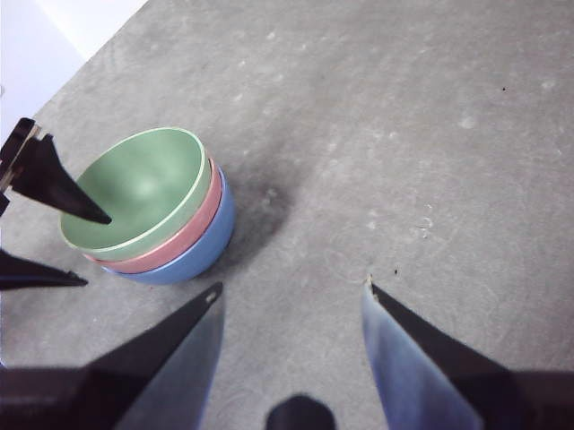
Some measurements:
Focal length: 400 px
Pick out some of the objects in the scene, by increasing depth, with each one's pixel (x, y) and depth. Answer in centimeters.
- pink bowl: [195, 227]; 35.7 cm
- blue bowl: [208, 248]; 38.3 cm
- green bowl: [151, 183]; 44.6 cm

